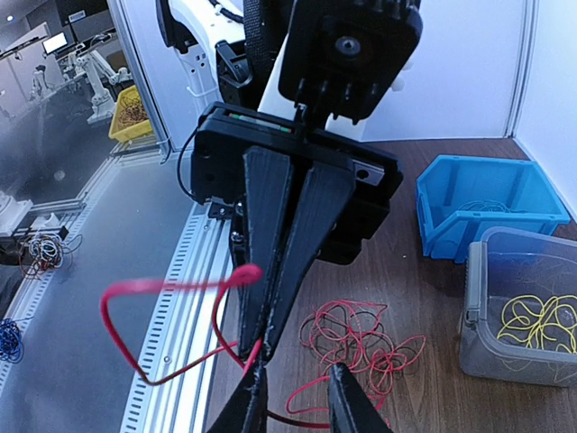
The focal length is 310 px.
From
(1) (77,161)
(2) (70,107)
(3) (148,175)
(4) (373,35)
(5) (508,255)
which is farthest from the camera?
(2) (70,107)

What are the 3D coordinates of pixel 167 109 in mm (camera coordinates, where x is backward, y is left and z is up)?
(-763, 347, 288)

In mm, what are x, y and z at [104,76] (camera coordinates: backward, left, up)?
(-1096, 847, 619)

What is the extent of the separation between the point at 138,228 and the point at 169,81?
38.8 cm

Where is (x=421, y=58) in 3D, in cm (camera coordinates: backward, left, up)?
(-63.0, -31.0, 37.7)

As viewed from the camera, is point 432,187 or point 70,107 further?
point 70,107

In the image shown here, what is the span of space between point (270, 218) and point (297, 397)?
33.0cm

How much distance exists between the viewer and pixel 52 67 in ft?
8.587

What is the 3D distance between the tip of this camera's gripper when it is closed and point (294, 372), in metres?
0.319

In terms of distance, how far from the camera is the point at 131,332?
1.435 feet

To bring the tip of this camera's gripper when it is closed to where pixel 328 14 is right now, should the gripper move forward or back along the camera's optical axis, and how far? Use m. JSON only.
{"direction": "back", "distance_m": 0.025}

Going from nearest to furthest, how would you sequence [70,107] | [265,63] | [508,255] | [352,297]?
[265,63]
[508,255]
[352,297]
[70,107]

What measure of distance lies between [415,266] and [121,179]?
80.2 cm

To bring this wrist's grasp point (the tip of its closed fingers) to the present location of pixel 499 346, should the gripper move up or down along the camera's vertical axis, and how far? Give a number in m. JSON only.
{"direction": "down", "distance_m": 0.072}

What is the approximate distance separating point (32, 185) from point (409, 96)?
12.279ft

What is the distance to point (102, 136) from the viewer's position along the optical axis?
10.289 ft

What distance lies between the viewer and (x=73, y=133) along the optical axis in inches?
126.33

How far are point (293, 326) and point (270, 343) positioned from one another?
34.7 centimetres

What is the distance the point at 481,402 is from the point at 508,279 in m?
0.178

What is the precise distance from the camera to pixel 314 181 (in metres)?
0.119

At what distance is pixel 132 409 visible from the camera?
0.339m

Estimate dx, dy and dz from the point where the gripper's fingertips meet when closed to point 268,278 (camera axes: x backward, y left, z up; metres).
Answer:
(-0.011, 0.010, 0.033)

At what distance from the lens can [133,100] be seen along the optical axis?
0.992 meters

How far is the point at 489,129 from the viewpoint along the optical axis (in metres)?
0.737

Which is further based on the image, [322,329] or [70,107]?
[70,107]

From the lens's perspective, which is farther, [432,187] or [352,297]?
[432,187]

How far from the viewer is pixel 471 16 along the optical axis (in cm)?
53.7
